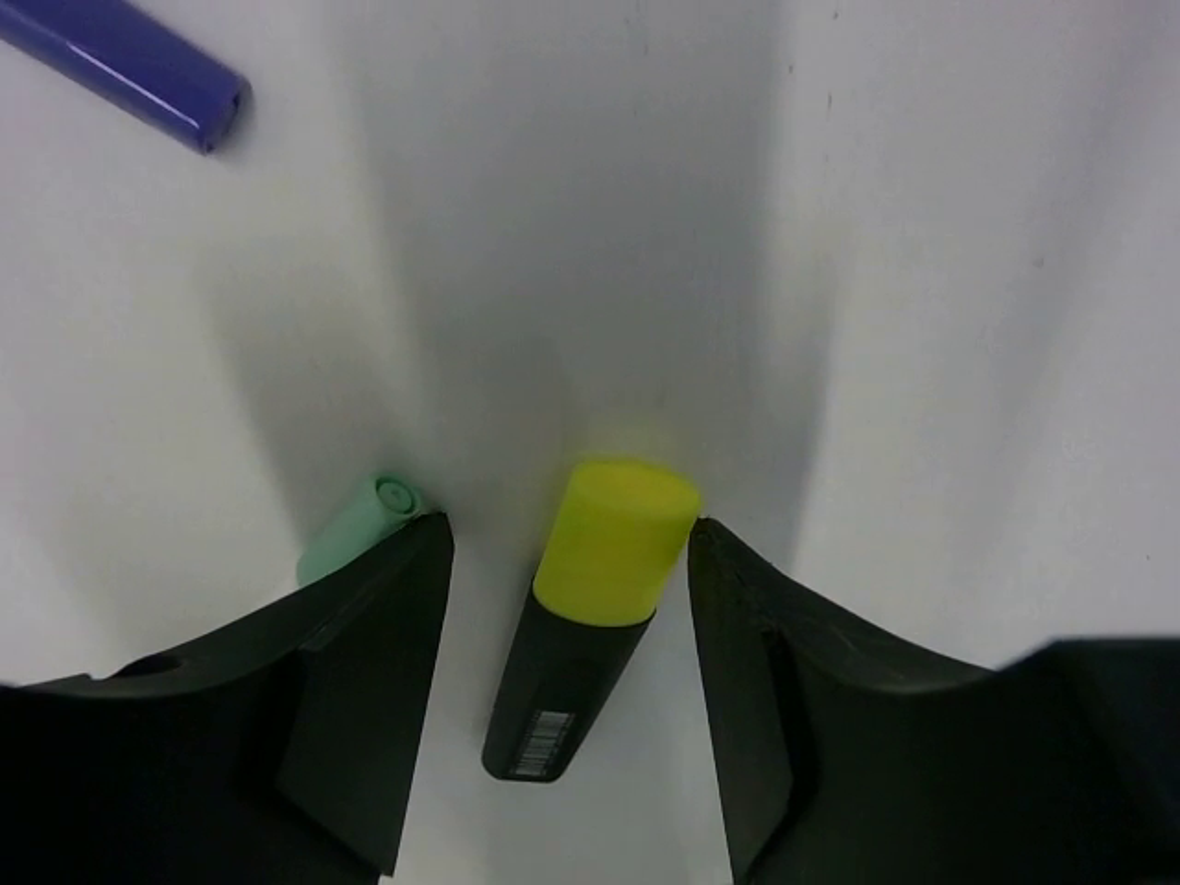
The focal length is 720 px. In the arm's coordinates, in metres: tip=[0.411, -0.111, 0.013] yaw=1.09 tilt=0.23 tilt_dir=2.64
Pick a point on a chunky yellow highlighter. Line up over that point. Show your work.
Chunky yellow highlighter: at (629, 511)
Spot straight below the gripper: (564, 532)
Offset right in the picture ≈ 0.013 m
Offset up in the picture ≈ 0.012 m
Picture right, in the arm's axes = (cos(yaw), sin(yaw)) = (cos(1.09), sin(1.09)) = (0.462, 0.887)
Picture up, in the arm's axes = (-sin(yaw), cos(yaw)) = (-0.887, 0.462)
Move = offset right * picture right + offset up * picture up = 0.013 * (0.462, 0.887) + 0.012 * (-0.887, 0.462) = (-0.005, 0.017) m
Target = tip + move = (0.411, -0.111) + (-0.005, 0.017) = (0.406, -0.094) m
Length of the move = sqrt((-0.005)^2 + 0.017^2) = 0.018 m
Lined up before the move (within 0.02 m)? 0.018 < 0.02, so yes
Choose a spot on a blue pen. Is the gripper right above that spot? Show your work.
Blue pen: at (104, 45)
Spot straight below the gripper: (564, 532)
Offset right in the picture ≈ -0.054 m
Offset up in the picture ≈ 0.091 m
Picture right, in the arm's axes = (cos(yaw), sin(yaw)) = (cos(1.09), sin(1.09)) = (0.462, 0.887)
Picture up, in the arm's axes = (-sin(yaw), cos(yaw)) = (-0.887, 0.462)
Move = offset right * picture right + offset up * picture up = -0.054 * (0.462, 0.887) + 0.091 * (-0.887, 0.462) = (-0.106, -0.006) m
Target = tip + move = (0.411, -0.111) + (-0.106, -0.006) = (0.305, -0.117) m
Length of the move = sqrt((-0.106)^2 + (-0.006)^2) = 0.106 m
Lined up (within 0.02 m)? 0.106 >= 0.02, so no
